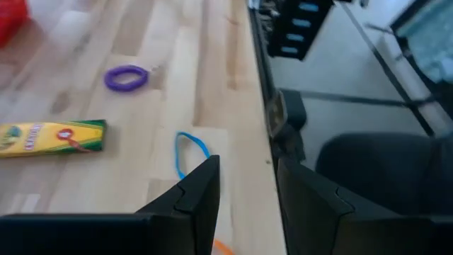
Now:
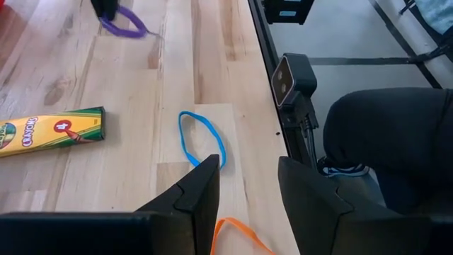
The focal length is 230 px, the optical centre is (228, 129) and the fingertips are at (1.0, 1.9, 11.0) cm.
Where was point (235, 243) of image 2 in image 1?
out of view
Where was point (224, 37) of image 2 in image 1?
[227, 67]
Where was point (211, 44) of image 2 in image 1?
[214, 72]
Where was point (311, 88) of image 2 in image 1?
[301, 123]
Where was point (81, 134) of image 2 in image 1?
[81, 143]
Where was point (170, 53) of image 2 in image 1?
[175, 77]
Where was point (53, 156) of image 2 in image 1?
[51, 162]
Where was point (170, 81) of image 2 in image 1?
[172, 103]
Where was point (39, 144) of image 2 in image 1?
[41, 149]
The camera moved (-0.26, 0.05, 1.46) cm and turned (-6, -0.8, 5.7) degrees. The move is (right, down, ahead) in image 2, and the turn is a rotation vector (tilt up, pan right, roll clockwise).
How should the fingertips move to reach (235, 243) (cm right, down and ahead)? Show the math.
Match in image 1: out of view, so can't triangulate
Depth ≈ 19.4 cm
Right of the camera = (x - centre x) × depth / focal length = (235 - 228) × 19.4 / 230 = 0.6 cm
Down from the camera = (y - centre y) × depth / focal length = (243 - 129) × 19.4 / 230 = 9.6 cm
From the fingertips = (right, down, depth) - fingertips = (0.6, 9.6, 19.4) - (1.0, 1.9, 11.0) = (-0.4, 7.7, 8.4) cm
Between the fingers? no
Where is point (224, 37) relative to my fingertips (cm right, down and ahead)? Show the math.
Match in image 1: (227, 67)
Lens distortion: small
Corrected for the turn = (227, 67) rotated by (6, 0.8, -5.7) degrees = (223, 41)
Parallax in y = 41 - 37 = 4 px, too small to triangulate
Depth ≈ 32.9 cm
Right of the camera = (x - centre x) × depth / focal length = (224 - 228) × 32.9 / 230 = -0.6 cm
Down from the camera = (y - centre y) × depth / focal length = (37 - 129) × 32.9 / 230 = -13.2 cm
From the fingertips = (right, down, depth) - fingertips = (-0.6, -13.2, 32.9) - (1.0, 1.9, 11.0) = (-1.6, -15.1, 21.9) cm
Between the fingers? no
